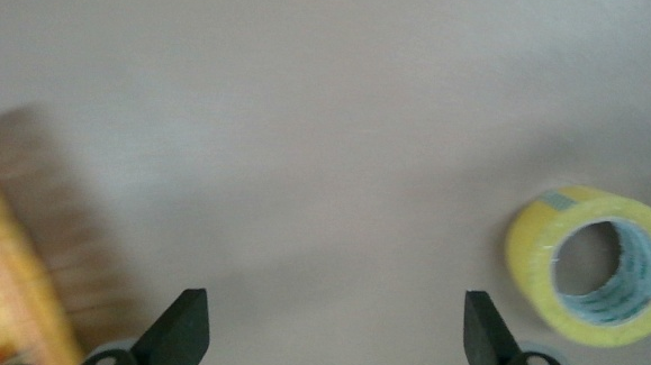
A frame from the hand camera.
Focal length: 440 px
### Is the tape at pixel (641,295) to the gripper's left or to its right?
Right

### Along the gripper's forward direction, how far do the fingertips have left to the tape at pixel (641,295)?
146 millimeters

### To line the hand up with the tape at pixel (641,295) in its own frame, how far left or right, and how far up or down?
Right: 212 millimeters, down: 56 millimeters

